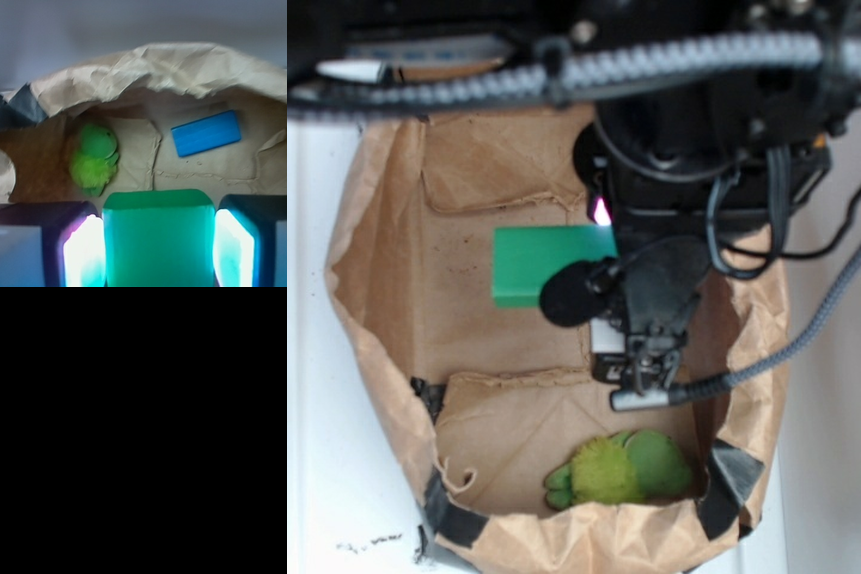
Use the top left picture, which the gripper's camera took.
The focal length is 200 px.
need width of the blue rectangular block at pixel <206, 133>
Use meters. about 0.030 m
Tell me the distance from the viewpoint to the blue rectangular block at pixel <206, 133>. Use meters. about 0.193 m
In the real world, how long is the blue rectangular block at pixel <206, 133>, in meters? about 0.062 m
